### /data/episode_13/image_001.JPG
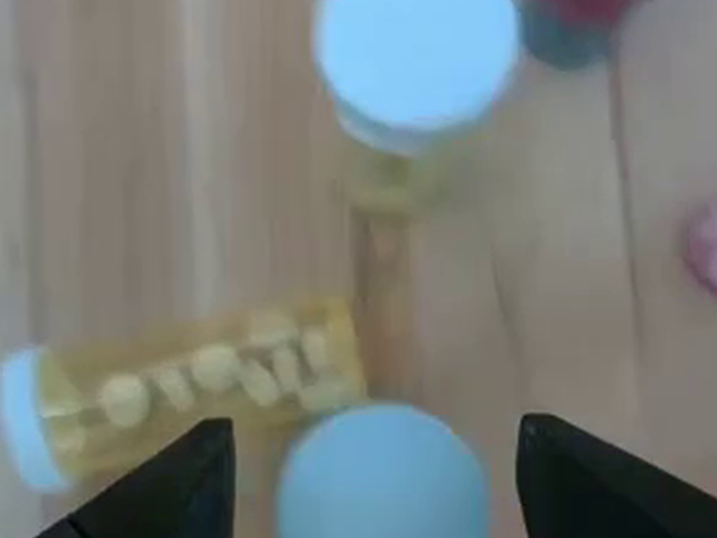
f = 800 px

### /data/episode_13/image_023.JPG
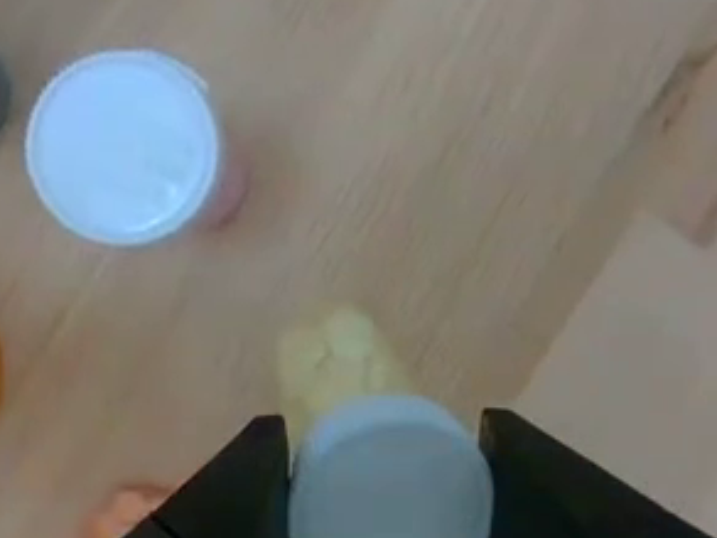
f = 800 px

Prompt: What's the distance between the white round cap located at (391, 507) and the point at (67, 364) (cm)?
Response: 10.0 centimetres

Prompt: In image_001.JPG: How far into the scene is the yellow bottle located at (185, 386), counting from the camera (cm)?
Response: 15.6 centimetres

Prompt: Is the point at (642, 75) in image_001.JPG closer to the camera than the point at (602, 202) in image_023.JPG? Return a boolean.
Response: true

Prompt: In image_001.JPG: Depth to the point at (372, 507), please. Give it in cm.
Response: 10.8 centimetres

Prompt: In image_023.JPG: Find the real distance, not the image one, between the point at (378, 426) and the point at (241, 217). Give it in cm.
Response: 8.5 centimetres

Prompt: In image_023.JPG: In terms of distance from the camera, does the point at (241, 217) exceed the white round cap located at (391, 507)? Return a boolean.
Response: true

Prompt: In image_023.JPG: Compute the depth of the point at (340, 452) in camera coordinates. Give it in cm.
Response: 9.2 centimetres

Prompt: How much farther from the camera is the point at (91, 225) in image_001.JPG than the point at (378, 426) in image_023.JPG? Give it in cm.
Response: 6.9 centimetres

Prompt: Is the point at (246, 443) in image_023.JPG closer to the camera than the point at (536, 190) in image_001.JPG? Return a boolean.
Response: true

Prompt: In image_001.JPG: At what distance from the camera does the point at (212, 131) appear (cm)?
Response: 16.6 centimetres

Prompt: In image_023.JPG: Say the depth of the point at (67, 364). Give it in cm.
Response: 16.7 centimetres

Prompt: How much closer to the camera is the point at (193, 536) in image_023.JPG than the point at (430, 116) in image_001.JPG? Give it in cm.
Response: 3.5 centimetres

